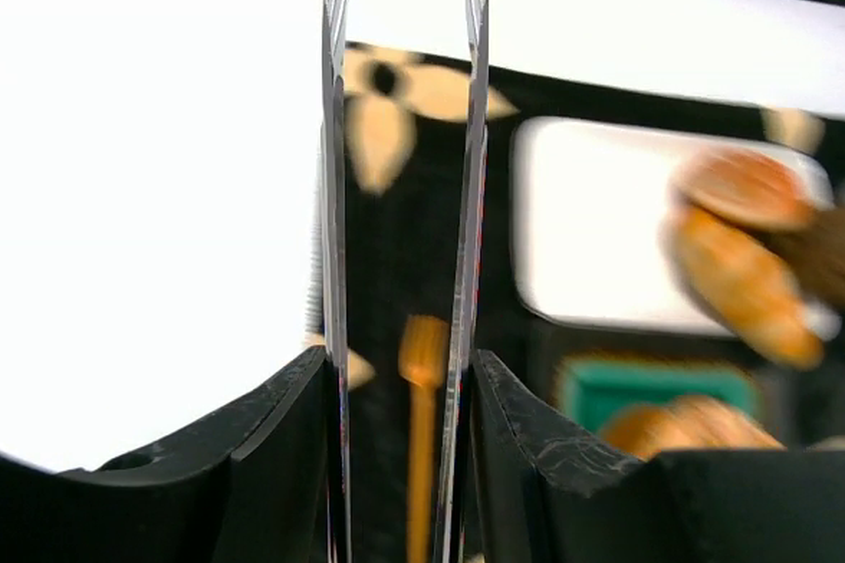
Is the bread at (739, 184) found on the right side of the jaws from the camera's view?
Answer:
yes
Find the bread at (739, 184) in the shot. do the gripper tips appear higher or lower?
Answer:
lower
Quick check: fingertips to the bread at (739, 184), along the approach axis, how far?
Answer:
approximately 23.5 cm
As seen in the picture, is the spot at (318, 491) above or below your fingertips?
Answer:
below
